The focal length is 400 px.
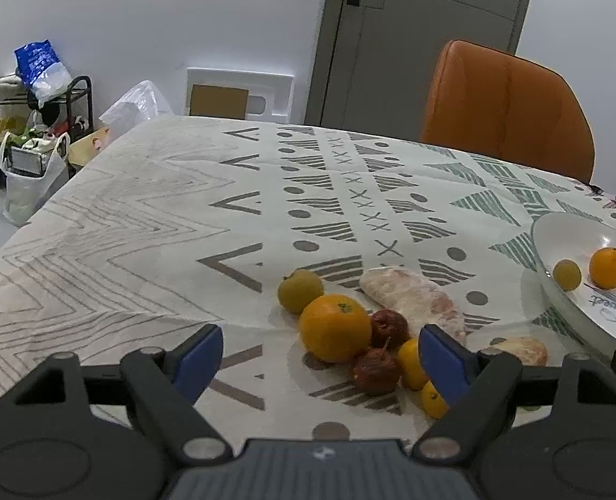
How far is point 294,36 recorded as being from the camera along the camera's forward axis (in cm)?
148.1

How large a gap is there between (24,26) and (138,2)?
63.2cm

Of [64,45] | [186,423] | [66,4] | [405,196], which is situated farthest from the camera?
[64,45]

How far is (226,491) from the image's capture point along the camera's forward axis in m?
0.050

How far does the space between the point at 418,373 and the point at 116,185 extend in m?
0.292

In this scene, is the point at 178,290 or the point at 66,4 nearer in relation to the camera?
the point at 178,290

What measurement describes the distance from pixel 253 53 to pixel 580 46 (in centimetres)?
130.7

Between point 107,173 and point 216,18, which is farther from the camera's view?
point 216,18

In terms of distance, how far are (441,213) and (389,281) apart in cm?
14.4

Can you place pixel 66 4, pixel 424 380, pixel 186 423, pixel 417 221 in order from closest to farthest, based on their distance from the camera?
pixel 186 423 → pixel 424 380 → pixel 417 221 → pixel 66 4

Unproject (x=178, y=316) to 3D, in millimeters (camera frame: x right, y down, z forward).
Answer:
(-75, 39, 222)

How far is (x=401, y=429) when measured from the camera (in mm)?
186

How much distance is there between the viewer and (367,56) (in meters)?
1.534

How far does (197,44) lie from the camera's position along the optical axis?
1478mm

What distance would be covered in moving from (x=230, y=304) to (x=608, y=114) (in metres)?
1.349

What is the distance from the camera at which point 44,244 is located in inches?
9.78

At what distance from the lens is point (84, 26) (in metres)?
1.369

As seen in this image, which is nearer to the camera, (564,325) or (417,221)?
(564,325)

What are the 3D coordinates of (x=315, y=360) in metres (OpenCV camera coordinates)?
(0.004, 0.061, 0.217)

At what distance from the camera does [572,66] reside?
113.3cm

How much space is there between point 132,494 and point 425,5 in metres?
1.792

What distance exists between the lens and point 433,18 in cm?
143.2

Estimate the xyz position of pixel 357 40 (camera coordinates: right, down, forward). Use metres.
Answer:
(0.199, -0.869, 1.493)
